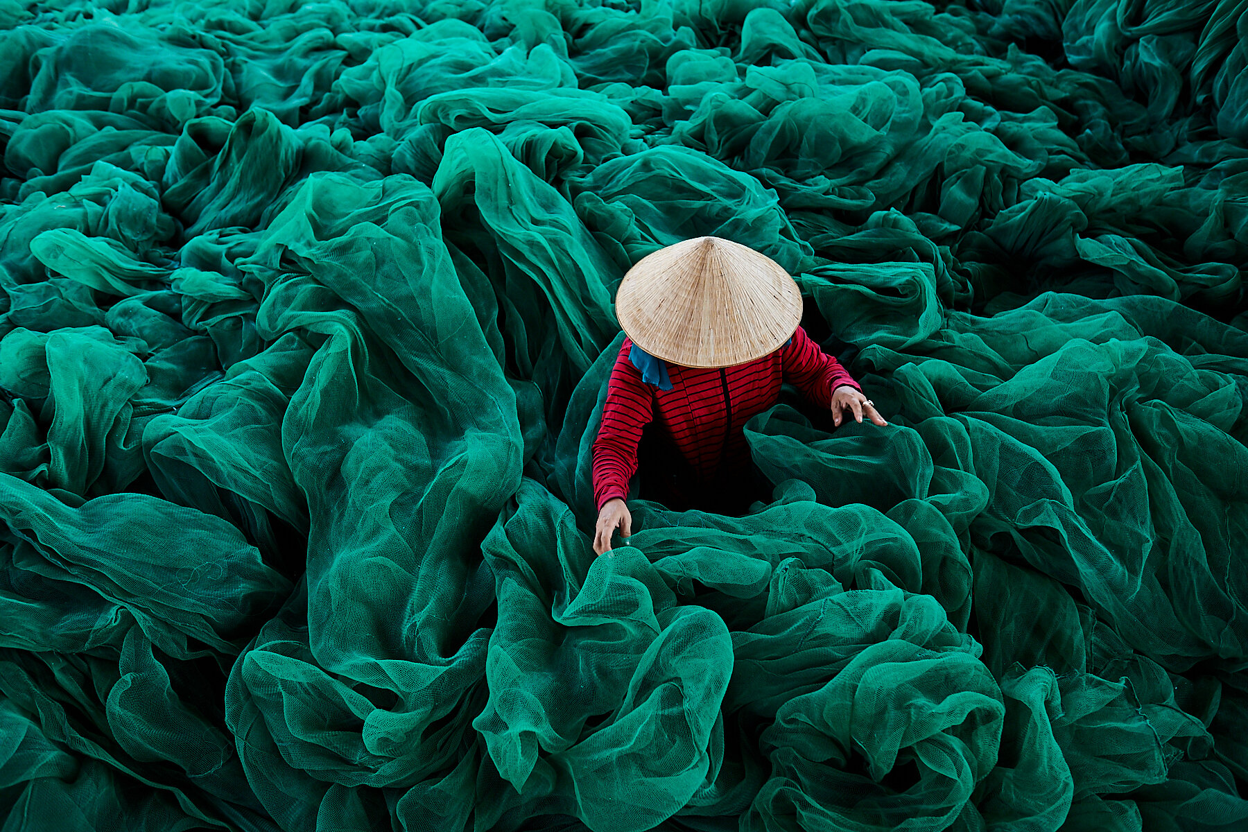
How long is it, the red striped shirt in m? Reply in plain English. It comes to about 0.63 metres.
Please estimate how far the conical straw hat seen at (708,304) lies from the woman seen at (703,377). (Unit: m) Reply in plain English. Roughly 0.25 metres.
What's the span of the conical straw hat along its longest direction in m? Reply in plain English. It comes to about 0.40 metres.
